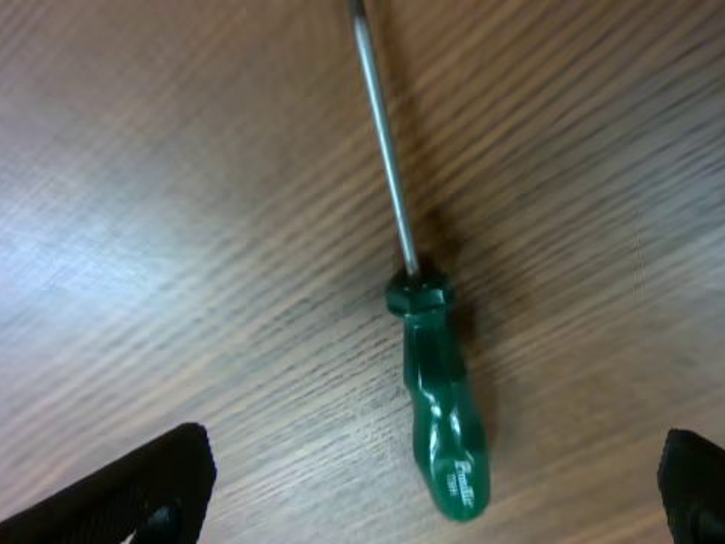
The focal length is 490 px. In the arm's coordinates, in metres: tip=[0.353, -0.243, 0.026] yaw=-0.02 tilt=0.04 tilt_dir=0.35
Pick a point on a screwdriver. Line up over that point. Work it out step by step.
Screwdriver: at (450, 458)
Spot straight below the gripper: (431, 382)
Offset right in the picture ≈ 0.004 m
Offset up in the picture ≈ -0.020 m
Picture right, in the arm's axes = (cos(yaw), sin(yaw)) = (cos(-0.02), sin(-0.02)) = (1.000, -0.020)
Picture up, in the arm's axes = (-sin(yaw), cos(yaw)) = (0.020, 1.000)
Move = offset right × picture right + offset up × picture up = 0.004 × (1.000, -0.020) + (-0.020) × (0.020, 1.000) = (0.004, -0.020) m
New position = tip + move = (0.353, -0.243) + (0.004, -0.020) = (0.357, -0.263) m
Length of the move = √(0.004² + (-0.020)²) = 0.02040 m
Lined up before the move (within 0.02 m)? 0.02040 ≥ 0.02, so no
